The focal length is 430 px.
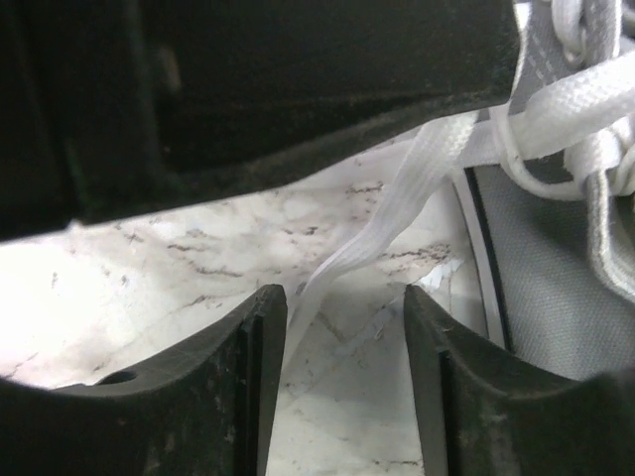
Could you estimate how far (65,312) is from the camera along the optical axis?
179mm

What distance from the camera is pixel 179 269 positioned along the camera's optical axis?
0.545 ft

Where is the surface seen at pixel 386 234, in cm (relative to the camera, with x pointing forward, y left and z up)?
(13.4, -2.2, 0.1)

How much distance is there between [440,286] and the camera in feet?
0.482

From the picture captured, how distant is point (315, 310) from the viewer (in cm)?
15.8

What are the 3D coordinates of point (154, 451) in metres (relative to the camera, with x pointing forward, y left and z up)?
(0.059, 0.021, -0.028)

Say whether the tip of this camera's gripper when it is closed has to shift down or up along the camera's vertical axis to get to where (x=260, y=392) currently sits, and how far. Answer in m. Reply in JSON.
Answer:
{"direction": "down", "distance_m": 0.020}

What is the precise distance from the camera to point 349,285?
0.504 feet

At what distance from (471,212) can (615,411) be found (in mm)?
117

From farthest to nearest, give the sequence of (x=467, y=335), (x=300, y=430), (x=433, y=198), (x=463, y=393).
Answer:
(x=300, y=430), (x=433, y=198), (x=467, y=335), (x=463, y=393)

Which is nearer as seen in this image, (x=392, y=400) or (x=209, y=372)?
(x=209, y=372)

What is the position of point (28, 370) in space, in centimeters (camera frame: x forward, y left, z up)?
(18.6, 11.7, -5.4)

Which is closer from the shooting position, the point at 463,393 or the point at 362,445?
the point at 463,393

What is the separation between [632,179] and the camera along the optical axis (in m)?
0.072

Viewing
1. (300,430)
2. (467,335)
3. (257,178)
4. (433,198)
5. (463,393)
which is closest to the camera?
(257,178)

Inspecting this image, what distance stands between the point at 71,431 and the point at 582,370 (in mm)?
122

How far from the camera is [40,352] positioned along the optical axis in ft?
0.603

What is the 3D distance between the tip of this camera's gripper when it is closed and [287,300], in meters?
0.023

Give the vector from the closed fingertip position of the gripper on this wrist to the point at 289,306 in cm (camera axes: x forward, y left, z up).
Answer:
(1.1, 2.0, -0.6)

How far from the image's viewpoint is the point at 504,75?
73 millimetres

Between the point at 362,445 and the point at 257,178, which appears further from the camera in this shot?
the point at 362,445

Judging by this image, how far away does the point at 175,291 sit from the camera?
16.8 centimetres

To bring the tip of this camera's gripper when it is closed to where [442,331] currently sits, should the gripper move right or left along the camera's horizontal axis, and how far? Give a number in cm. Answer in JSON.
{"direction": "right", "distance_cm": 1.9}

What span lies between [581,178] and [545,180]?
0.021 m

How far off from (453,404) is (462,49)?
5.7 cm

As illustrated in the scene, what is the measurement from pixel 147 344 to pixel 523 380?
0.147m

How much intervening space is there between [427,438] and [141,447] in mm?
69
